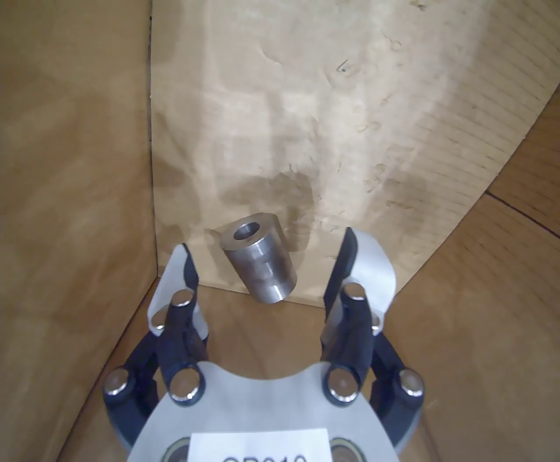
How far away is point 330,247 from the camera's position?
6.90 inches

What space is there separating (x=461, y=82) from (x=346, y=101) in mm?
63

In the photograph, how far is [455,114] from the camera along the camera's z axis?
0.113m

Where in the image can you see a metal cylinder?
(258, 262)

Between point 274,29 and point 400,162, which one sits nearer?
point 274,29

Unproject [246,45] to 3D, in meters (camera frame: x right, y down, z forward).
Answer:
(-0.013, -0.091, 0.099)

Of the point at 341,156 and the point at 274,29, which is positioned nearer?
the point at 274,29

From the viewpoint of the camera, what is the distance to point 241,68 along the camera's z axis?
10.5 cm

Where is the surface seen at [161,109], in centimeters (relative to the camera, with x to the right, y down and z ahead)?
(-6.4, -6.9, 11.8)

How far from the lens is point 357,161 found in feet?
0.435

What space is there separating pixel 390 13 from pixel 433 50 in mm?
29

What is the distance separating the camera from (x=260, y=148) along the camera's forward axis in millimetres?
130

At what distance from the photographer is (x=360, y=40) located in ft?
0.314

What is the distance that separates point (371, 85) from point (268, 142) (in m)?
0.063

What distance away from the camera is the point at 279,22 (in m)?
0.093

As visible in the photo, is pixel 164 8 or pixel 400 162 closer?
pixel 164 8

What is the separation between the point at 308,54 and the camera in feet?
0.329
